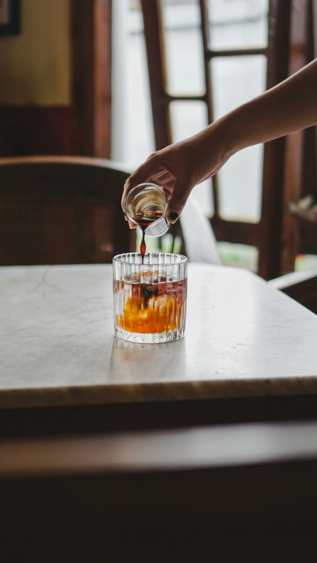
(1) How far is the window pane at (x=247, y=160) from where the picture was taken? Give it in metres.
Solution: 2.10 m
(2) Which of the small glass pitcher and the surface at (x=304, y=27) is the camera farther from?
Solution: The surface at (x=304, y=27)
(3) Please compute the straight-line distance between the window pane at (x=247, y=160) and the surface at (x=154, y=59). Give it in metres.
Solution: 0.37 m
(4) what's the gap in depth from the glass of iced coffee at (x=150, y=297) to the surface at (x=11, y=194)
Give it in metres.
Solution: 0.86 m
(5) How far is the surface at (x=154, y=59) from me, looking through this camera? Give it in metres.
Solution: 2.19 m
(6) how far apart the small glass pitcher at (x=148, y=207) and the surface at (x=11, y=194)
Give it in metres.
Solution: 0.88 m
